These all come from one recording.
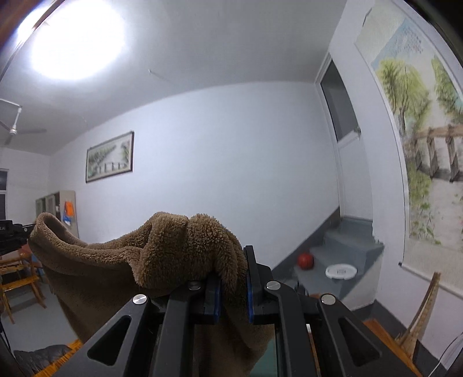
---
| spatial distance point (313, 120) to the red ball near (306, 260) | 1.81 m. |
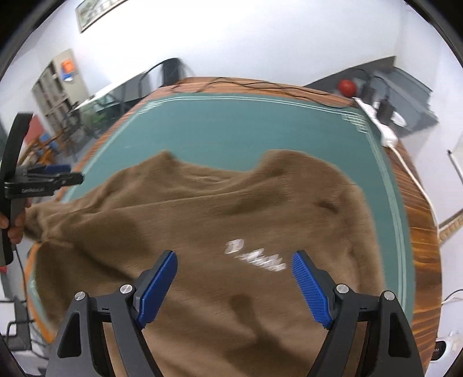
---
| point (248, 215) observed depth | 0.22 m. |
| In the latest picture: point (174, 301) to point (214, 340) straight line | 0.06 m. |
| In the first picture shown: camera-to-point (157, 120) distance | 2.25 m. |
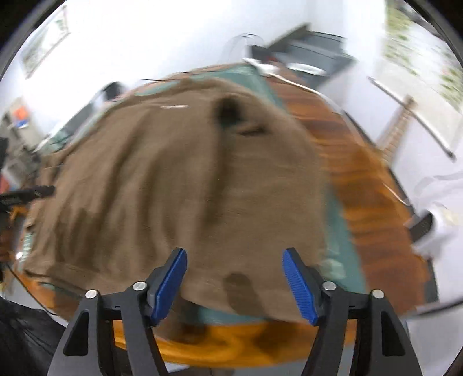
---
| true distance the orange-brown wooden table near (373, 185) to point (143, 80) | 2.36 m. |
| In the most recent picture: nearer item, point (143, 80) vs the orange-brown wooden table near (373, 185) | The orange-brown wooden table near (373, 185). |
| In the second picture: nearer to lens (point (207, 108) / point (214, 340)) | Point (214, 340). |
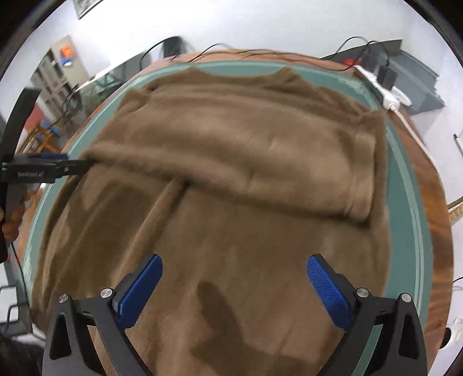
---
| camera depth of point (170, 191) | 0.18 m. |
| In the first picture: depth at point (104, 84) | 1.50 m. |
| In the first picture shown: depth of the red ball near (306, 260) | 1.90 m. |
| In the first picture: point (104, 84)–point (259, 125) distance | 2.23 m. |
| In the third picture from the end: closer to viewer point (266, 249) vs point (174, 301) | Point (174, 301). |
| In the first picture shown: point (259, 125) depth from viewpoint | 2.13 m. |
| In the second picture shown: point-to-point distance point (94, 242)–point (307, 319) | 0.28 m. |
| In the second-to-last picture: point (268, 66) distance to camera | 0.47 m. |
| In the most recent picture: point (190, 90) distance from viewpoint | 0.26 m. |
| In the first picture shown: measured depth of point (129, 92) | 1.88 m. |
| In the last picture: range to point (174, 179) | 0.19 m. |
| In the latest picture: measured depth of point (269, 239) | 0.16 m. |
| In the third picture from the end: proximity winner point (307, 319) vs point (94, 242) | Point (307, 319). |
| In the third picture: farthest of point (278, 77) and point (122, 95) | Point (122, 95). |
